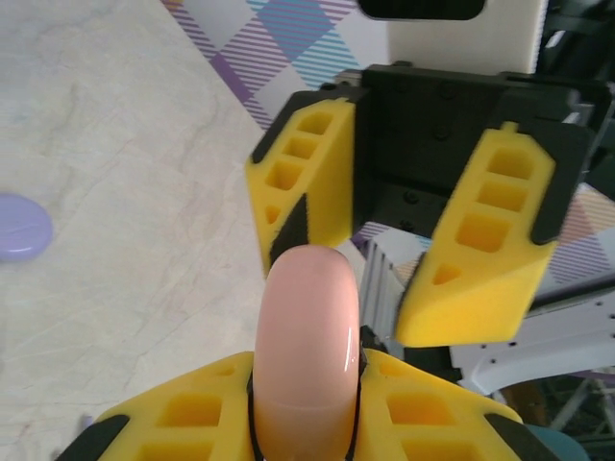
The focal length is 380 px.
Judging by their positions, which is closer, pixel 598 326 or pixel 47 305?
pixel 47 305

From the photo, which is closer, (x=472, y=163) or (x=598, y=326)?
(x=472, y=163)

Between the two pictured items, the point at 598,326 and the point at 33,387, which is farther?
the point at 598,326

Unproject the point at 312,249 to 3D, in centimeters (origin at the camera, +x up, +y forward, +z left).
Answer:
(-0.3, 7.4, -0.2)

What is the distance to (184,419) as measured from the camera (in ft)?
0.219

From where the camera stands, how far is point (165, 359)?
12.67 inches

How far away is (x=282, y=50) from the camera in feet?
1.975

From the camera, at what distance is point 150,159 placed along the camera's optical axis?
39.9 cm

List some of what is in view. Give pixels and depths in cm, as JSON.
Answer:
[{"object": "round pink charging case", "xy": [307, 327], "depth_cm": 6.5}]

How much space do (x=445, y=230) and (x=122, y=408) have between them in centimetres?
7.7

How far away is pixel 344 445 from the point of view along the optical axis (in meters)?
0.067

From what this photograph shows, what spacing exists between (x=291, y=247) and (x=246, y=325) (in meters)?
0.318

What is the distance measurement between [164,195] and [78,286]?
135mm

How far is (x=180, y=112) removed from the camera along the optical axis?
466 mm

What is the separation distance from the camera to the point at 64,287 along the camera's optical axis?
28.3 centimetres

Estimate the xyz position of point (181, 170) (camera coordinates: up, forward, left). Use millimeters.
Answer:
(70, 428, 137)

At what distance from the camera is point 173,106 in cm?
46.2

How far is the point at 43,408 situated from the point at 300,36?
1.856 feet
